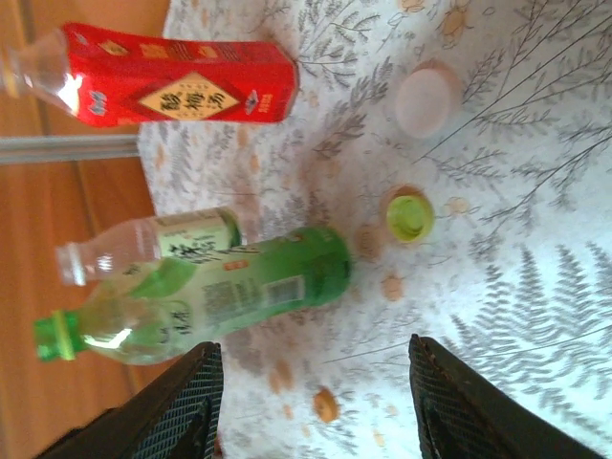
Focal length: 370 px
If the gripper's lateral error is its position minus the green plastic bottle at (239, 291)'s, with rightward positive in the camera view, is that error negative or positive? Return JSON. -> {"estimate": "positive"}
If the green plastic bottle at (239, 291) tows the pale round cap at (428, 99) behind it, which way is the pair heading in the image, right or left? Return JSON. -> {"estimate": "left"}
